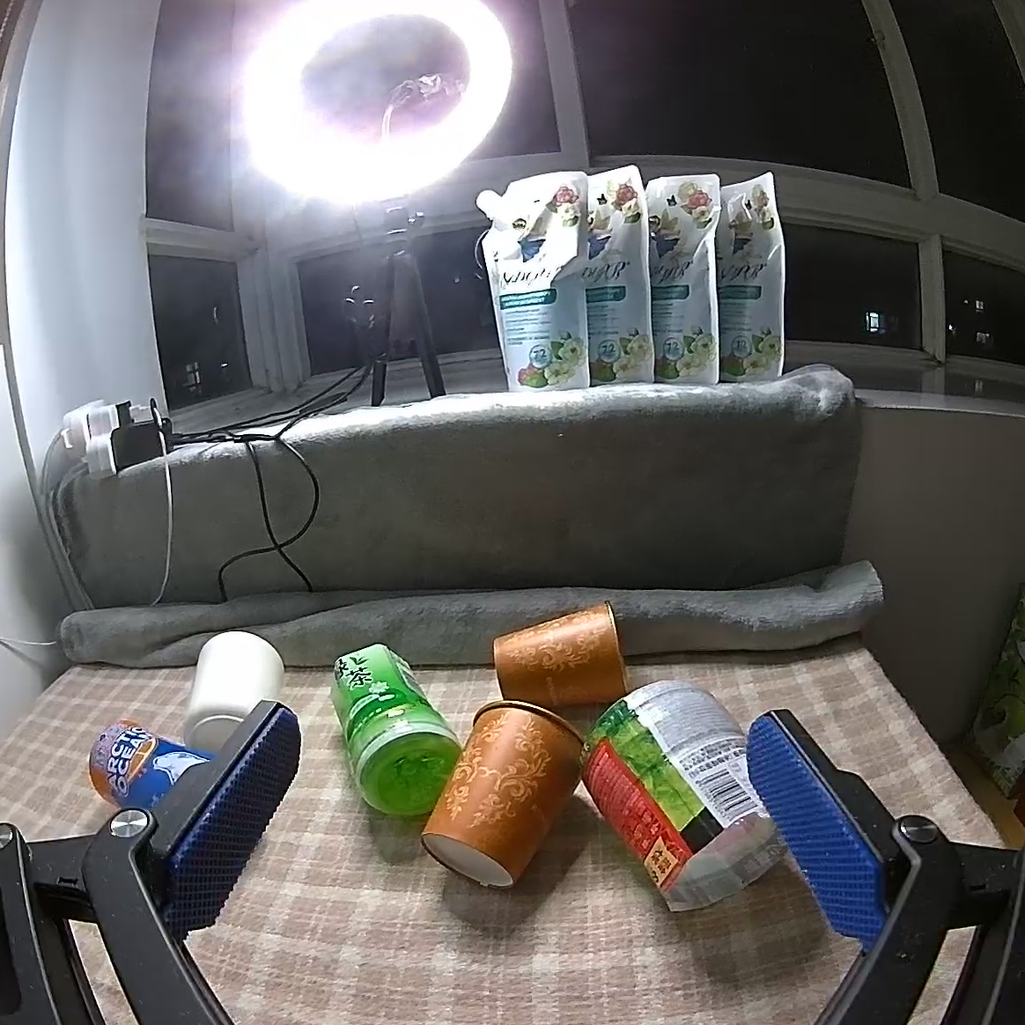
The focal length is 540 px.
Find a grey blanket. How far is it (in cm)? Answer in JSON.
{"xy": [473, 617], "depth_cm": 43.0}
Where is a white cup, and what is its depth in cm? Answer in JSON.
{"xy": [233, 686], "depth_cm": 32.4}
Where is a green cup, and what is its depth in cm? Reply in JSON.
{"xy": [397, 727], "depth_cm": 28.2}
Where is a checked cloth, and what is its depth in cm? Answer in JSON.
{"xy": [429, 969], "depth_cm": 20.0}
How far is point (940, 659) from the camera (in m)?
0.47
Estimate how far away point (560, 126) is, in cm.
88.6
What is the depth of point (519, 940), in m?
0.21
